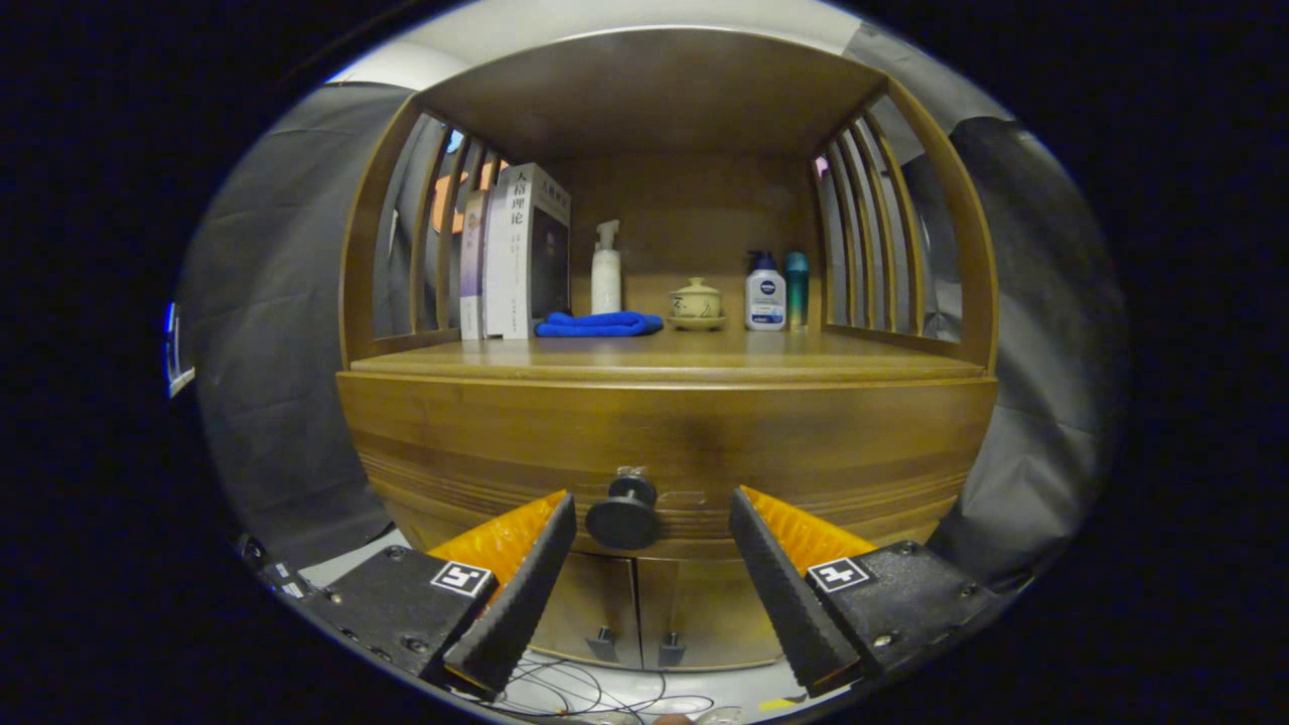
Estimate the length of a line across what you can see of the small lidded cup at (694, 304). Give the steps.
Actual size ≈ 7.0 cm
Opposite edges: (671, 304), (721, 304)
Size in pixels = 721 - 671 = 50 px
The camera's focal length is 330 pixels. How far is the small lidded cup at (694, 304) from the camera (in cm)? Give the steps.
Distance = focal length * actual size / size in pixels = 330 * 7.0 / 50 = 46.2 cm
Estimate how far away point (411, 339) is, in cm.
28.6
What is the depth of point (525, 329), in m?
0.366
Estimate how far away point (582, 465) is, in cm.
17.5
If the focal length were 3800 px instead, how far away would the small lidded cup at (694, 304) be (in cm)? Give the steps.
Distance = focal length * actual size / size in pixels = 3800 * 7.0 / 50 = 532.0 cm
